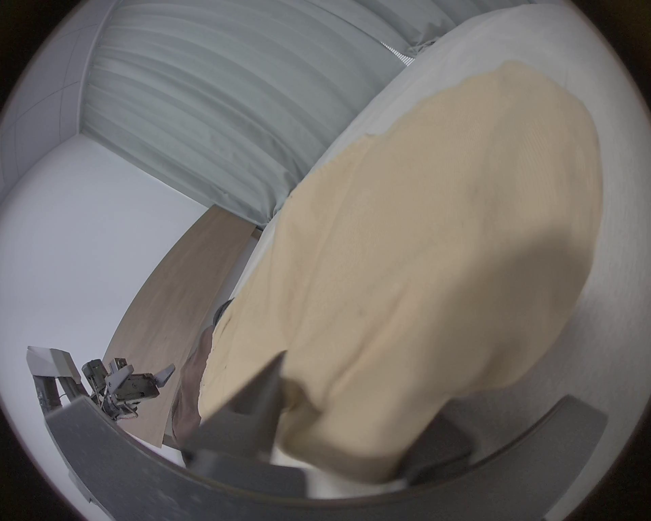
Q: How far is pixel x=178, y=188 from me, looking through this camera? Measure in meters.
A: 1.075 m.
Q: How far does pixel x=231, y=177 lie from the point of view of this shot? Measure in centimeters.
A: 108.3 cm.
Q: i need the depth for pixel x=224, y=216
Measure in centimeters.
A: 120.7 cm.
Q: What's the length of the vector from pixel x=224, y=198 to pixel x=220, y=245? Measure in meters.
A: 0.395 m.
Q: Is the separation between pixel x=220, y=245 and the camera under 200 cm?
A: Yep.
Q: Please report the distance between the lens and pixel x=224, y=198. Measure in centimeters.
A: 119.0 cm.
